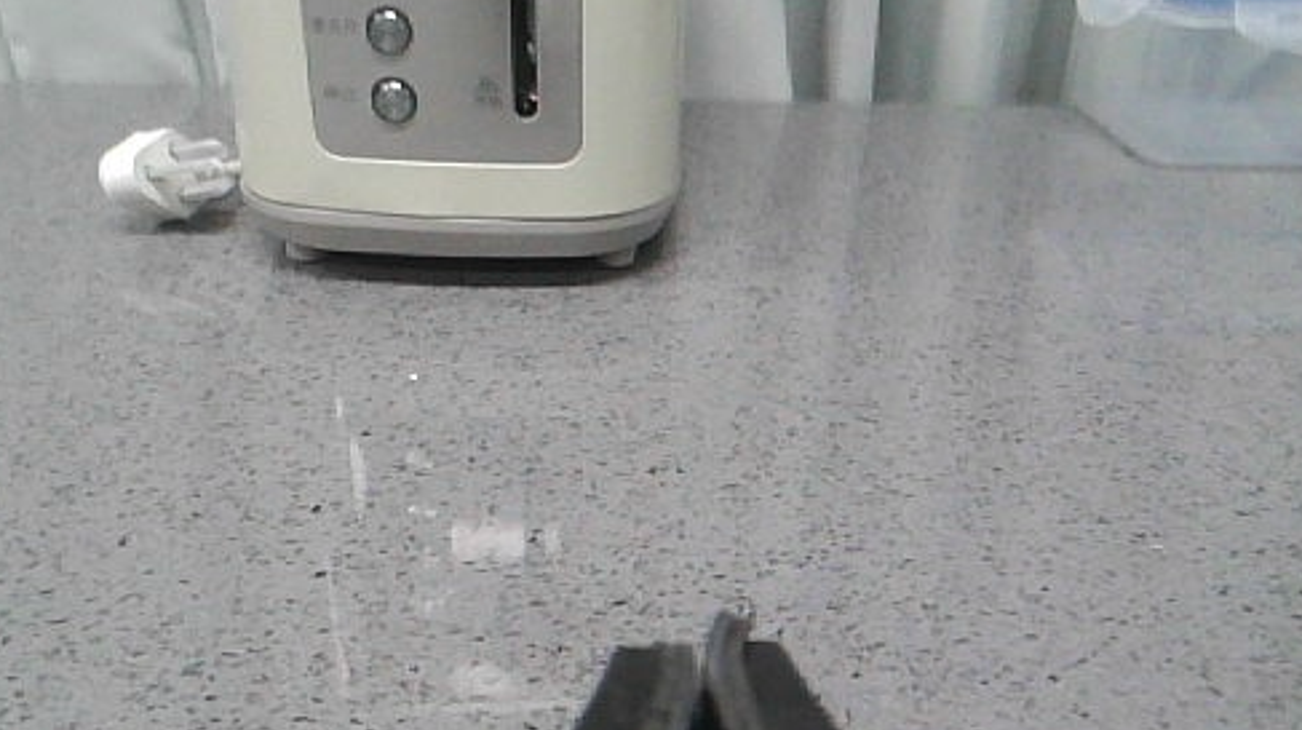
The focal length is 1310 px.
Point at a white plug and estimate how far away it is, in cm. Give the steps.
Location: (161, 172)
Edges: (168, 129), (168, 223)
Size in the image = 223 − 129 = 94 px
Actual size ≈ 3.3 cm
Distance from the camera = focal length × actual size ÷ size in the image = 1310 × 3.3 ÷ 94 = 46.0 cm
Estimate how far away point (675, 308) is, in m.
0.43
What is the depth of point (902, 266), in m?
0.48
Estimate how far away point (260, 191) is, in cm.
42.8
